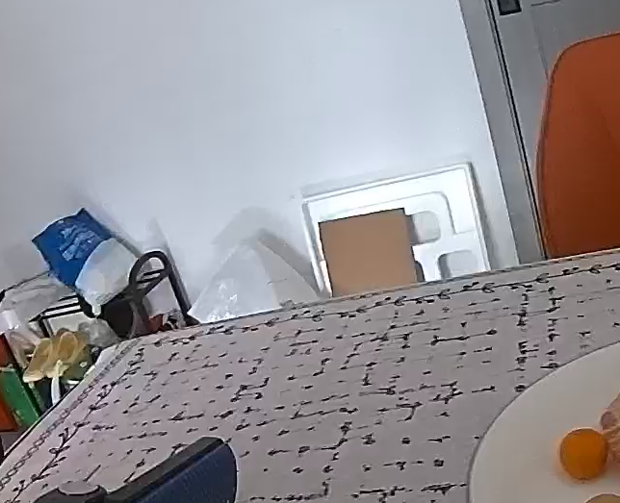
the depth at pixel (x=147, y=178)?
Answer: 210.9 cm
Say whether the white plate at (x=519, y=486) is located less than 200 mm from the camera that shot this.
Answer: no
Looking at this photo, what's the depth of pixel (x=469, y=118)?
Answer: 176.6 cm
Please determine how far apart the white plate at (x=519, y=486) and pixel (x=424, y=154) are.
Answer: 157.7 cm
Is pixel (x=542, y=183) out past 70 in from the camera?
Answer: no
